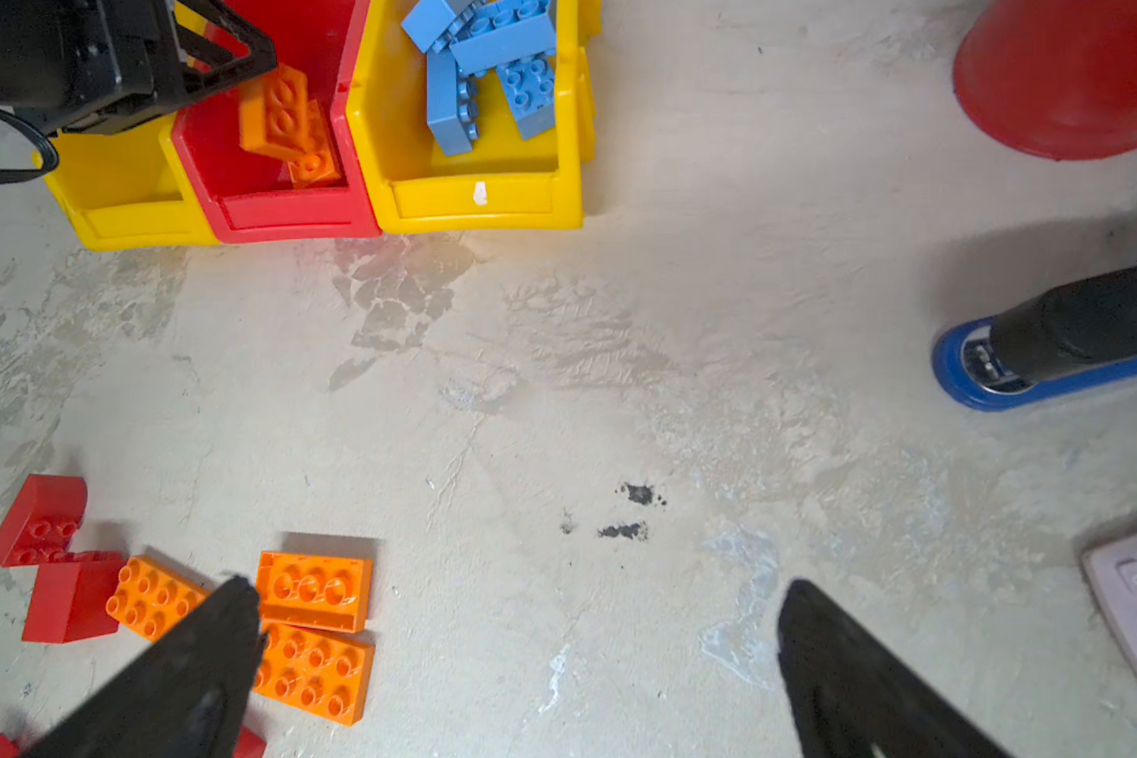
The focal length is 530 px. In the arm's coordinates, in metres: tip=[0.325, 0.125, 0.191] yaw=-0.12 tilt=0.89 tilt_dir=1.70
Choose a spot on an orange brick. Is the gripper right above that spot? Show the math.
Orange brick: pixel (315, 591)
Spot straight below the gripper: (622, 578)
Offset right in the image: about -0.163 m
Offset up in the image: about -0.005 m
Image right, in the arm's axes = (cos(yaw), sin(yaw)) = (cos(-0.12), sin(-0.12)) = (0.993, -0.120)
Image up, in the arm's axes = (-sin(yaw), cos(yaw)) = (0.120, 0.993)
Move = offset right * image right + offset up * image up = -0.163 * (0.993, -0.120) + (-0.005) * (0.120, 0.993) = (-0.162, 0.015) m
New position = tip + move = (0.325, 0.125) + (-0.162, 0.015) = (0.163, 0.140) m
Length of the move = sqrt((-0.162)^2 + 0.015^2) = 0.163 m
Lined up (within 0.02 m)? 0.163 >= 0.02, so no
